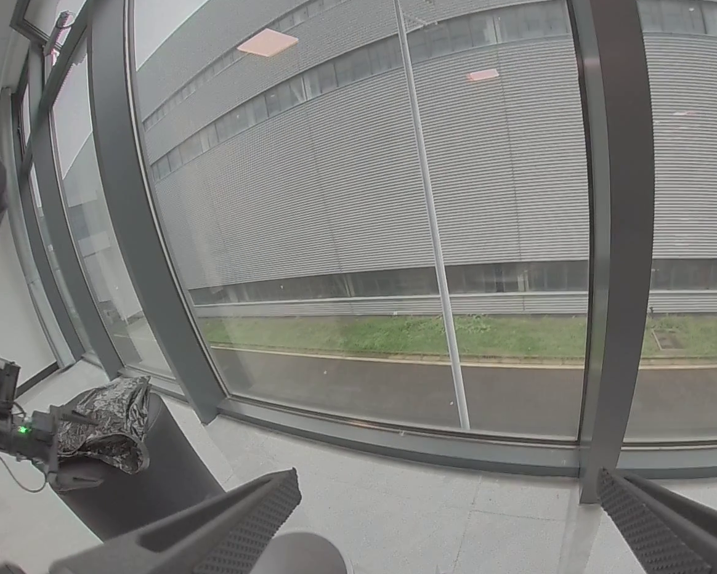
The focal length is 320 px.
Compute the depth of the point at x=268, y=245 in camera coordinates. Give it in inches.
36.7 in.
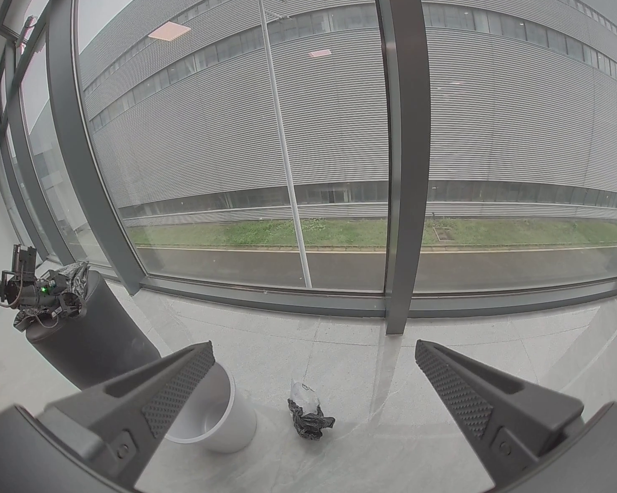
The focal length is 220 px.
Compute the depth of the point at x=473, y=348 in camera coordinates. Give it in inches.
24.0 in.
